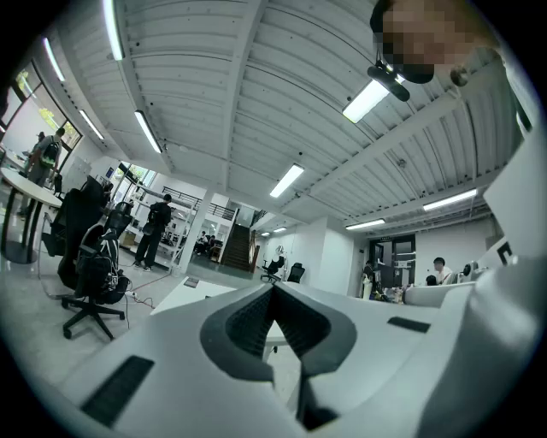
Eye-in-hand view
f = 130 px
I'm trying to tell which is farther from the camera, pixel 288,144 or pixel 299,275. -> pixel 299,275
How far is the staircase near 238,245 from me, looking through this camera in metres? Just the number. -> 5.35
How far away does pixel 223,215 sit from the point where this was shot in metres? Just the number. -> 5.94
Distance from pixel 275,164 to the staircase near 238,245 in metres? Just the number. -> 3.88
